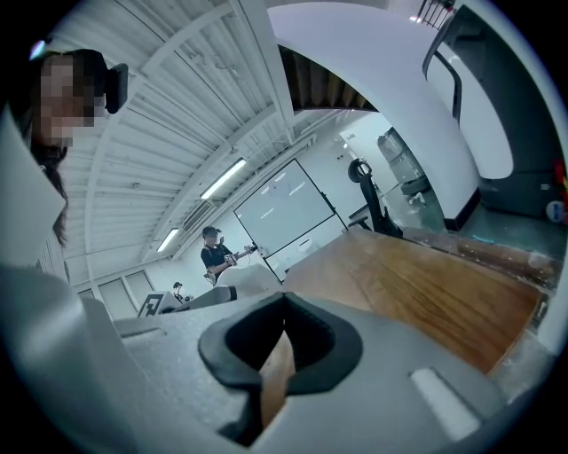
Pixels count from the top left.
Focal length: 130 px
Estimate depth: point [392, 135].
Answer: 1.44 metres
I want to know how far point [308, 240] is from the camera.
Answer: 3.33 metres
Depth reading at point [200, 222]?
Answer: 3.53 metres
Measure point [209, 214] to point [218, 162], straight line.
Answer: 1.80 metres
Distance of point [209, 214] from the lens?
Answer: 3.52 metres
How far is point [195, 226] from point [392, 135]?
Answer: 4.94 metres
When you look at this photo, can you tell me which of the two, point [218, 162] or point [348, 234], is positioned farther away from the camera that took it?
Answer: point [218, 162]
